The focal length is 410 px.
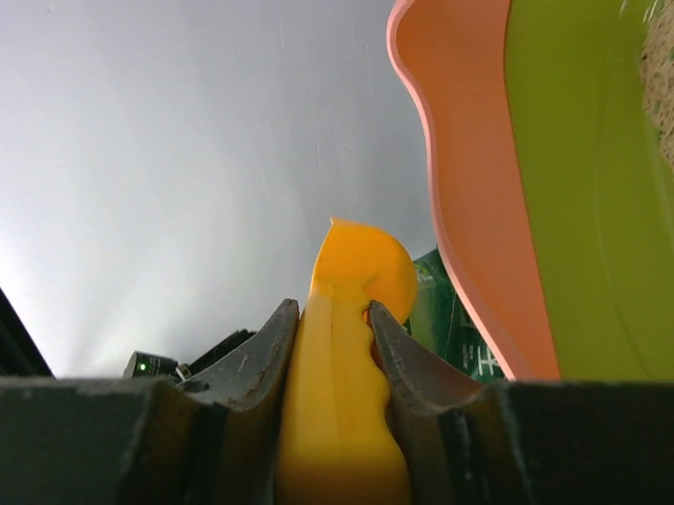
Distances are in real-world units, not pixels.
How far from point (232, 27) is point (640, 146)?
1.950 feet

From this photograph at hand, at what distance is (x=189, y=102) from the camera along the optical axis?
0.686 m

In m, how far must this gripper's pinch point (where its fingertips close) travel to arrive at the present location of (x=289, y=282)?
0.762

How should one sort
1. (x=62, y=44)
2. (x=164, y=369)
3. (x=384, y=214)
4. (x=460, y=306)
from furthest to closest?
(x=384, y=214) → (x=62, y=44) → (x=164, y=369) → (x=460, y=306)

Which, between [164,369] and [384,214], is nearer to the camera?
[164,369]

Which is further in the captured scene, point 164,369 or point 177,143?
point 177,143

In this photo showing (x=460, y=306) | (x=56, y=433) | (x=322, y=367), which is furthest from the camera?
(x=460, y=306)

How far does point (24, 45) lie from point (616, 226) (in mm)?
815

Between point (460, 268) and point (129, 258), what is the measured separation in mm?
798

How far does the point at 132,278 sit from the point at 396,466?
3.012 ft

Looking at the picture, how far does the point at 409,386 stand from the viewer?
7.7 cm

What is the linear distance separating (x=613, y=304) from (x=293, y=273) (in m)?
0.702

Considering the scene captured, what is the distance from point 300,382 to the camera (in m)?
0.092

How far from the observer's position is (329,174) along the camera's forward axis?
76.9 centimetres

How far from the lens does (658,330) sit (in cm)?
23.1

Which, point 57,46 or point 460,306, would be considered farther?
point 57,46

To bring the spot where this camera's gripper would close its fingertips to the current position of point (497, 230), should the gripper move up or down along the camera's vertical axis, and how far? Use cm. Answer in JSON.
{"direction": "up", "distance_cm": 3.5}

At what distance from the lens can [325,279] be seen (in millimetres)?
161

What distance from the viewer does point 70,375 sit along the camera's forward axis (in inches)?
40.10

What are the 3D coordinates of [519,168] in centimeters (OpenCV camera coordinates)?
(11.2, -5.5, 25.8)

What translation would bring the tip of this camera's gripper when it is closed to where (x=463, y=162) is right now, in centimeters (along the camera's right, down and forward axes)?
(7.5, -7.6, 9.7)

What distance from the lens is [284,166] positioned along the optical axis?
2.485 ft

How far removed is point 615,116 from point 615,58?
0.035m

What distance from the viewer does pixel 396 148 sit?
75.0 centimetres

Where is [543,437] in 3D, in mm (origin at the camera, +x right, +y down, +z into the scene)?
(18, 16, 37)

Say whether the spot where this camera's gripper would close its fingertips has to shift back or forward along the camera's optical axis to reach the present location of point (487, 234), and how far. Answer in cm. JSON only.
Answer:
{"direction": "forward", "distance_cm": 9.1}

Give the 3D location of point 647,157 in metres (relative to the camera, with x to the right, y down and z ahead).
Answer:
(0.182, -0.059, 0.243)
